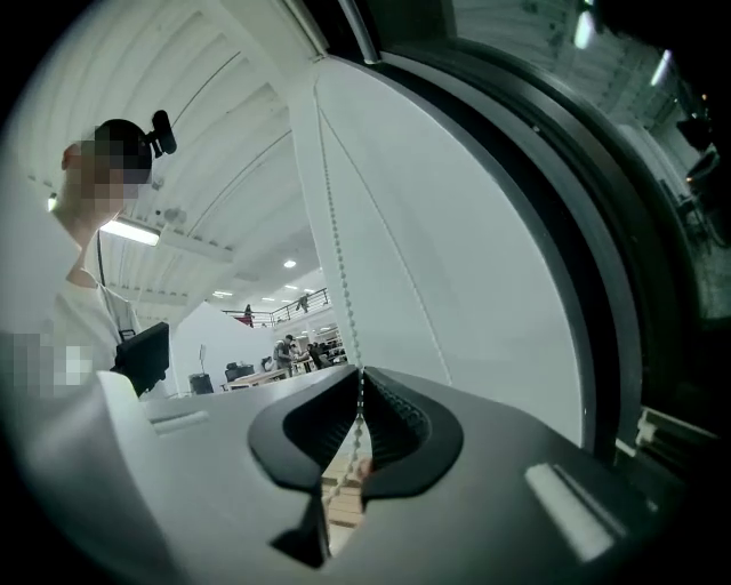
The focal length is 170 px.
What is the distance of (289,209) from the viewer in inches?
70.50

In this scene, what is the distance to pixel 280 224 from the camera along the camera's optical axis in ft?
6.015

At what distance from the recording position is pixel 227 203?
1405 millimetres

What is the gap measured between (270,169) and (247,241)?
1.055 m

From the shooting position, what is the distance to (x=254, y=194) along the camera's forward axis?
57.48 inches

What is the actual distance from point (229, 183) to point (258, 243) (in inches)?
32.49

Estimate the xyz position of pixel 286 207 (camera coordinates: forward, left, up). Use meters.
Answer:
(1.789, 0.906, 0.914)

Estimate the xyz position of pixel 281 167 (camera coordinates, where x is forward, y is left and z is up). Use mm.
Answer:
(1316, 767, 1101)

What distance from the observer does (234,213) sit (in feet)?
5.082

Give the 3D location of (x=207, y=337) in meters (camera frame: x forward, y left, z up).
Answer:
(3.390, 4.001, -1.296)

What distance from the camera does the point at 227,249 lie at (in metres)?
1.986

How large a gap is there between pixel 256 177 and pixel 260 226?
0.710 meters

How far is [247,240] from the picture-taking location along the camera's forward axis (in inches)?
76.89

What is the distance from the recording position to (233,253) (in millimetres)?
2018

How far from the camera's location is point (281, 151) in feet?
3.842
